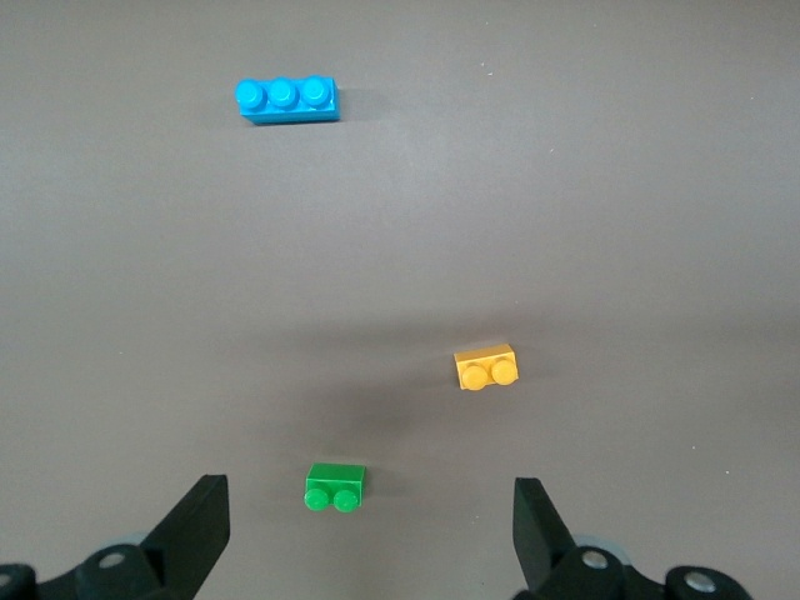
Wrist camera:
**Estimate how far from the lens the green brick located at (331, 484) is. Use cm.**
54.1 cm

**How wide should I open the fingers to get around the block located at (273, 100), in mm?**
42 mm

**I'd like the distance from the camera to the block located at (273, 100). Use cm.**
47.0 cm

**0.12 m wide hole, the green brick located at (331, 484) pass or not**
yes

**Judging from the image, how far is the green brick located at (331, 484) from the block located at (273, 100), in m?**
0.409 m

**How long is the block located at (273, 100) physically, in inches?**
3.8 in

